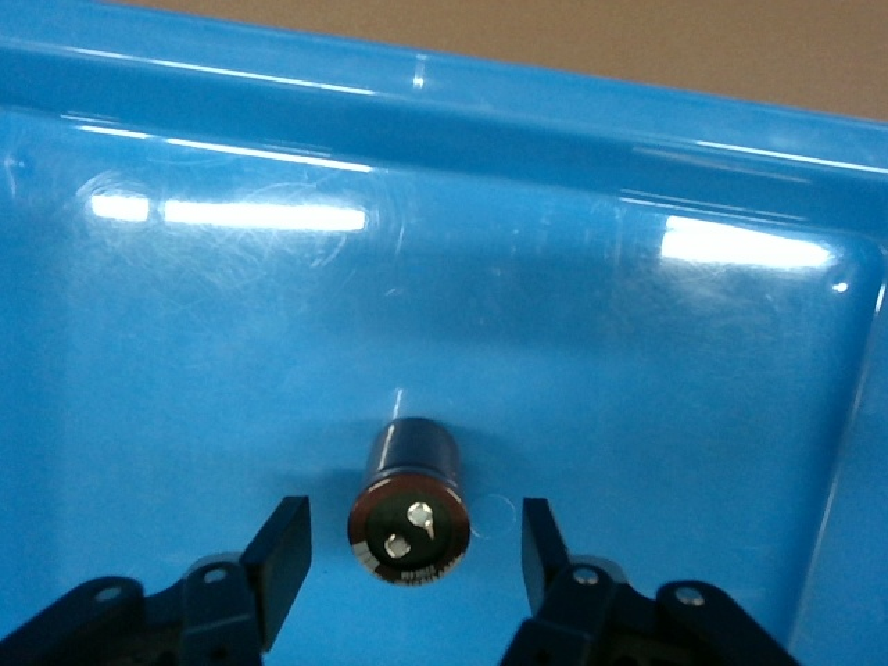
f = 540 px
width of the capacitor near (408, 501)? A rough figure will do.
3 cm
